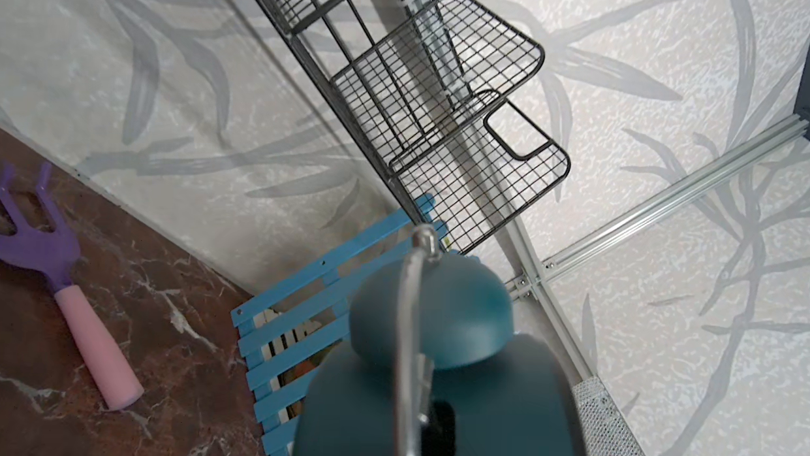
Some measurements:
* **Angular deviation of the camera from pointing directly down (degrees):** 81
